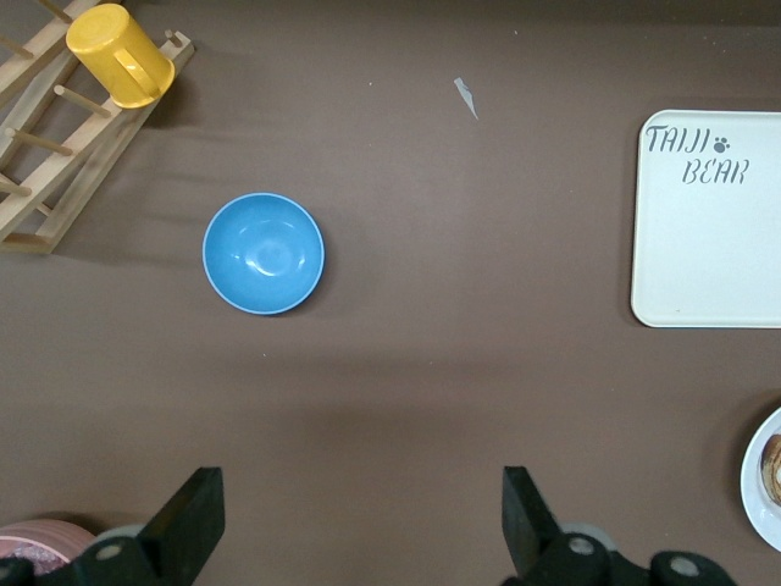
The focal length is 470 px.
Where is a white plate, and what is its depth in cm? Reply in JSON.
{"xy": [709, 170], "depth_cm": 57.8}
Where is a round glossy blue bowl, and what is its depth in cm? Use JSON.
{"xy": [264, 250], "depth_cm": 56.1}
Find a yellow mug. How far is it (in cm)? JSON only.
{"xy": [104, 37], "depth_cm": 44.0}
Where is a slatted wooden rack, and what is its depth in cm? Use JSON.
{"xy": [42, 64], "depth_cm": 51.5}
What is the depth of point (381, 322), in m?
0.58
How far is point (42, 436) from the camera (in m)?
0.59
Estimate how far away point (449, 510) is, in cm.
60.5
